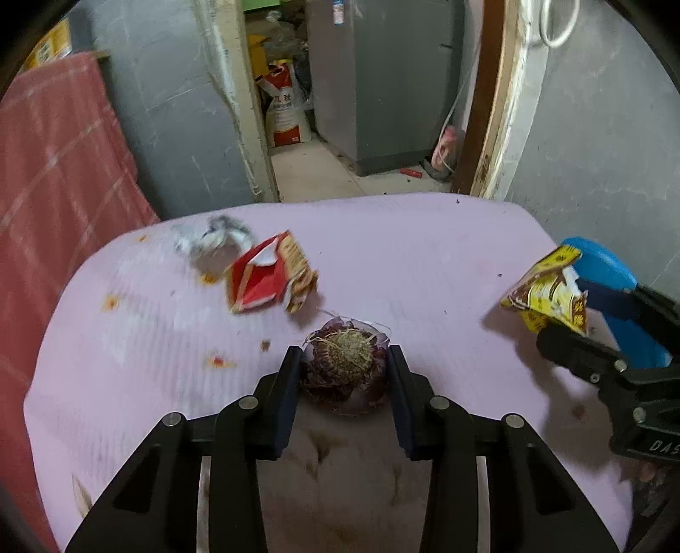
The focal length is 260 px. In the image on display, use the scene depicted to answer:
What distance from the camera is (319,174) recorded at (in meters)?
1.078

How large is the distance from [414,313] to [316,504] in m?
0.102

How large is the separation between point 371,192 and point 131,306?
0.979m

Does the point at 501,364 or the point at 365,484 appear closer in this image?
the point at 365,484

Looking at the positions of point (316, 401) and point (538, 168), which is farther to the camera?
point (538, 168)

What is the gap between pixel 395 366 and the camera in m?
0.092

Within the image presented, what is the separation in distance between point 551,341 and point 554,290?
25 mm

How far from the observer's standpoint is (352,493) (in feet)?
0.253

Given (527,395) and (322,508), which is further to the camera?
(527,395)

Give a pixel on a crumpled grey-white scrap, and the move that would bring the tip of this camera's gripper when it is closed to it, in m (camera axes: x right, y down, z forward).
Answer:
(213, 243), offset (-0.067, -0.058, -0.006)

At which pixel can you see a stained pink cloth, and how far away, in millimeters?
[424, 264], 152 millimeters

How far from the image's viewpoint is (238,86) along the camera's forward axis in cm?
35.6

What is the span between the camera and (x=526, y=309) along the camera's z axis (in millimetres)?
100

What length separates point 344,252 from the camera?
6.17 inches

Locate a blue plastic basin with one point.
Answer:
(611,272)

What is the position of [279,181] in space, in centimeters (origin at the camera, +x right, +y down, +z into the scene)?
(-27.6, -46.8, 107.0)

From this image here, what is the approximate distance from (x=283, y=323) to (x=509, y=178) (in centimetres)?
97.8

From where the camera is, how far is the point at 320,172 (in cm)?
108.7

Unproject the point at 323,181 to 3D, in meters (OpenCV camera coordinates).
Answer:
(-0.078, -0.449, 1.045)

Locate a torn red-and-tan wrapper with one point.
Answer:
[272,281]

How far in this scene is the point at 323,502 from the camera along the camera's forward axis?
0.074 m
